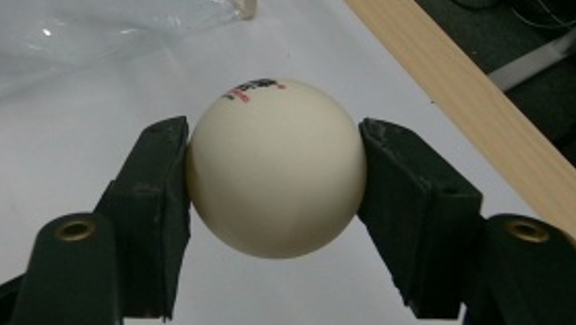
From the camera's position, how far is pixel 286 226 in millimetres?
79

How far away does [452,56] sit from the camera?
427 mm

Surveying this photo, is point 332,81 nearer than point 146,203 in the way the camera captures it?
No

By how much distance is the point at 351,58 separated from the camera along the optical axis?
35.9 centimetres

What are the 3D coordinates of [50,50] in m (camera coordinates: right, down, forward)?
(-0.158, -0.074, 0.280)

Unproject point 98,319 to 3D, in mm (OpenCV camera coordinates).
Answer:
(-22, 18, 51)

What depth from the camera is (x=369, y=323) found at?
0.269m

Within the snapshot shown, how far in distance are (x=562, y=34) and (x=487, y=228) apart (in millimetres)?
1759

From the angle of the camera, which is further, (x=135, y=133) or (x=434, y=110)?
(x=434, y=110)

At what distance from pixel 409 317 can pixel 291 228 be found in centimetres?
22.4

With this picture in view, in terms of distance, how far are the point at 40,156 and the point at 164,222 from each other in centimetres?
22.0

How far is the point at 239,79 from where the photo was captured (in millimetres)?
318

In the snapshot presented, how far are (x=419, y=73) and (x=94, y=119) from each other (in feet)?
0.901

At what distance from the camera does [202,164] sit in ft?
0.271

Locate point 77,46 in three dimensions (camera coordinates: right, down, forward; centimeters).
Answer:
(-14.3, -7.9, 28.8)

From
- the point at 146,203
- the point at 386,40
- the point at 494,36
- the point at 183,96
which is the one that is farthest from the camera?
the point at 494,36

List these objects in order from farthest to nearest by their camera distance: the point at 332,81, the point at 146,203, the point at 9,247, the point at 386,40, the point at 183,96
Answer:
the point at 386,40
the point at 332,81
the point at 183,96
the point at 9,247
the point at 146,203

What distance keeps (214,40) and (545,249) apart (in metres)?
0.293

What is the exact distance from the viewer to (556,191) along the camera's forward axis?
1.266 feet

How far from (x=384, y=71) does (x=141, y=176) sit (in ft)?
1.039

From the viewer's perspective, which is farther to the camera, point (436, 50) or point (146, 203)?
point (436, 50)

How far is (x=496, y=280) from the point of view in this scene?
0.216 feet

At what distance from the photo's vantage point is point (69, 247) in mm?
61
